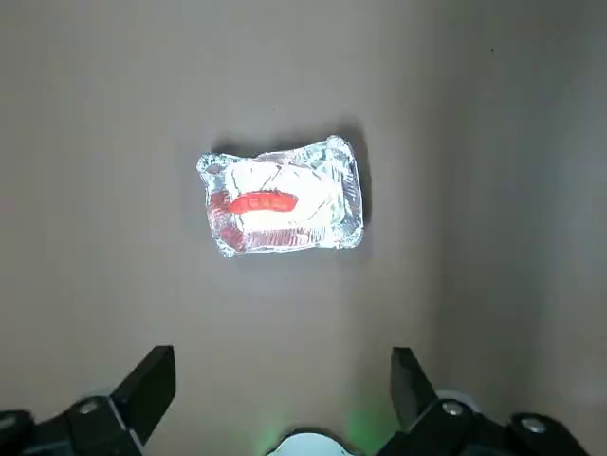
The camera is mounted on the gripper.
How long is it, the foil pan?
225 mm
Looking at the foil pan, how wide is it?
145 mm
Estimate the camera's range to the foil pan.
529 mm
